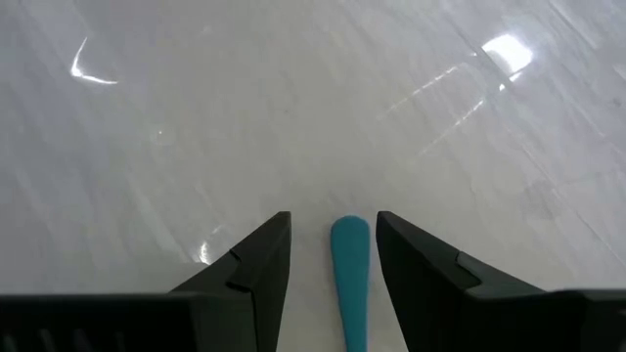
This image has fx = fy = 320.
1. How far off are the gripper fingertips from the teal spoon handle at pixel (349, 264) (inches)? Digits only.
1.4
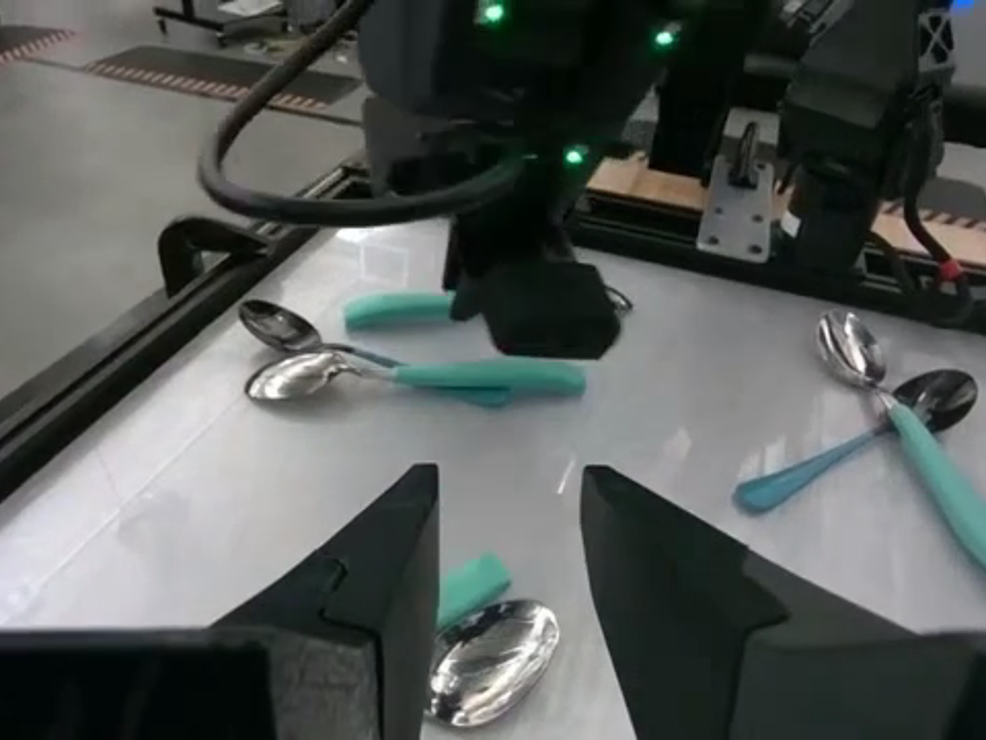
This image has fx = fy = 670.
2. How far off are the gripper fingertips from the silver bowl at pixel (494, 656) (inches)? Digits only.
6.6
